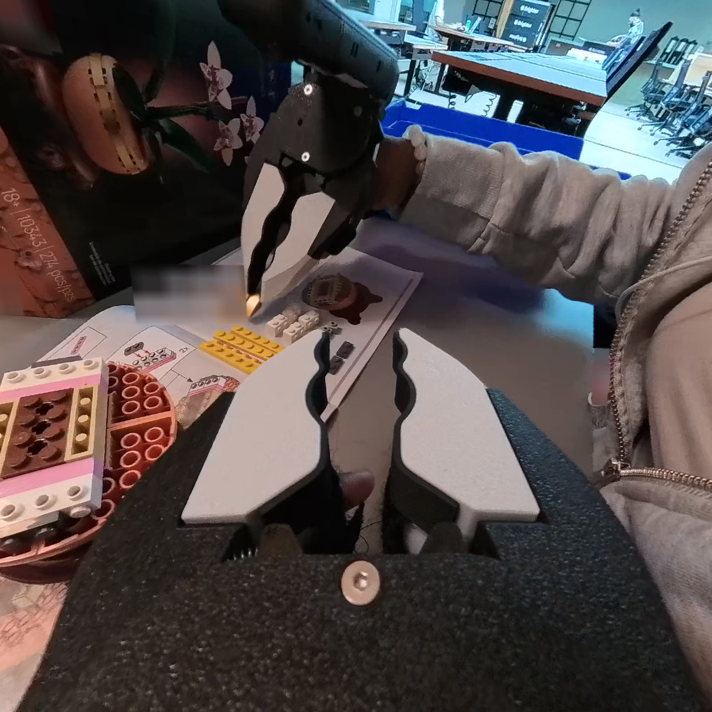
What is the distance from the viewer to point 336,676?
0.041 m

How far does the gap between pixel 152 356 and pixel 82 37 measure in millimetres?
177

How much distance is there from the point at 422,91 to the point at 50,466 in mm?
5573

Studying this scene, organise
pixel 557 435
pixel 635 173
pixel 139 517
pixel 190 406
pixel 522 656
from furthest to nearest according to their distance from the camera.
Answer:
pixel 635 173 > pixel 557 435 > pixel 190 406 > pixel 139 517 > pixel 522 656

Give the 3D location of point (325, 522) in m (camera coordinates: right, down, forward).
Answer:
(-0.015, 0.083, 0.163)

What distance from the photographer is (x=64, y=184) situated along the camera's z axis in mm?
202

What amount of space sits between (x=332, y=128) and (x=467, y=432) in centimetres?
21.5

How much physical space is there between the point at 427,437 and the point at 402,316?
23.0 centimetres

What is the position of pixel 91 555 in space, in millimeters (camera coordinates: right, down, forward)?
(-46, 35, 58)

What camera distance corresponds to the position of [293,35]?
0.464ft

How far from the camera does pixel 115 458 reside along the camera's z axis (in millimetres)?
129

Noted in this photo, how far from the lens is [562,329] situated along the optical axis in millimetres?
325

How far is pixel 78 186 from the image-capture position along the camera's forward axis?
209 mm

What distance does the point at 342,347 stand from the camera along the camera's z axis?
0.256m

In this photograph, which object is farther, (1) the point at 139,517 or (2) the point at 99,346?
(2) the point at 99,346

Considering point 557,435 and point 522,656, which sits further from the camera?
point 557,435

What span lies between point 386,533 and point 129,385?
144 millimetres

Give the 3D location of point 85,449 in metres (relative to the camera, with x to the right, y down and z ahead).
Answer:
(-0.098, 0.034, 0.121)

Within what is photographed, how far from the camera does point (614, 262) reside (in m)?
0.272

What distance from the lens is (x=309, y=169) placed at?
228 millimetres

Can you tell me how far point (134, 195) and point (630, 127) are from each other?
688.0 cm

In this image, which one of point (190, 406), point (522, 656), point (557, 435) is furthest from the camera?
point (557, 435)

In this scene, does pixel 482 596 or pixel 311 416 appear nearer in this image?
pixel 482 596
